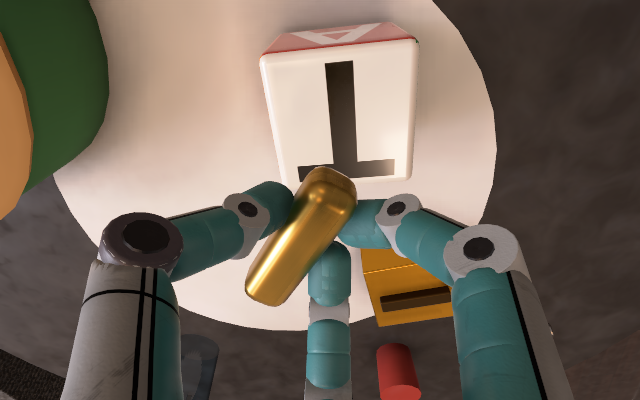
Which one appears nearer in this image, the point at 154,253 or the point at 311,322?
the point at 154,253

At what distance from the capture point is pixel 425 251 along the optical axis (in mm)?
79

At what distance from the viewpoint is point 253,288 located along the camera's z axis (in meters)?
0.119

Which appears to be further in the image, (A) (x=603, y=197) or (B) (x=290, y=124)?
(A) (x=603, y=197)

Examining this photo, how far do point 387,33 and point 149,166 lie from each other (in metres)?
0.251

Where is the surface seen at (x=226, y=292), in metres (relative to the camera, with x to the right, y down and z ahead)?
(-0.119, 0.118, 0.420)

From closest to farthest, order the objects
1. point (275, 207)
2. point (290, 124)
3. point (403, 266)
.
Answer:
point (275, 207)
point (290, 124)
point (403, 266)

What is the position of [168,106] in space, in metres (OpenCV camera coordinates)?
(-0.133, -0.082, 0.288)

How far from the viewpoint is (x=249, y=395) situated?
564mm

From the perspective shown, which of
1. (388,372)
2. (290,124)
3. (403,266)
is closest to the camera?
(290,124)

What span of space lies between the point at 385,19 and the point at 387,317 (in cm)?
29.0

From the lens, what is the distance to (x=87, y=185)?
0.335 meters

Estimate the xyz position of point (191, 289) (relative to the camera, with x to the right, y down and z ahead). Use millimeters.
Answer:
(-163, 114, 419)

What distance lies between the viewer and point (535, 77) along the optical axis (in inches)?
10.55

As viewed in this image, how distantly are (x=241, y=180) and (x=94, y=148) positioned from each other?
0.458 feet

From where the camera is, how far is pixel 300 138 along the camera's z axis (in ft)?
0.674

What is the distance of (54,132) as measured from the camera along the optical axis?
23.2cm

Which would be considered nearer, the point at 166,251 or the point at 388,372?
the point at 166,251

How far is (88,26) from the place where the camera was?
9.58 inches

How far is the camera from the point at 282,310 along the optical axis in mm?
437

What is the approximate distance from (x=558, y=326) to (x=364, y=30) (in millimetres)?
465

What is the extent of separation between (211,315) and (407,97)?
0.389 m

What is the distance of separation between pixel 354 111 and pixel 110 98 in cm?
22.4
